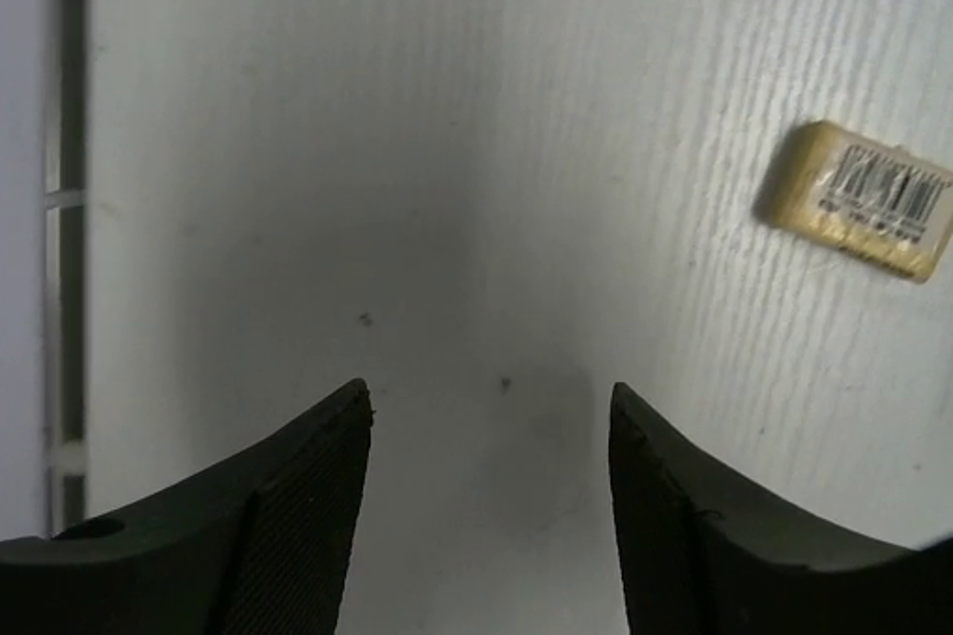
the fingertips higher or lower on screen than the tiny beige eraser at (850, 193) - lower
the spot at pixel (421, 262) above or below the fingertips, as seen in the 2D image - above
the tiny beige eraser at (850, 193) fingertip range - 0.082 meters
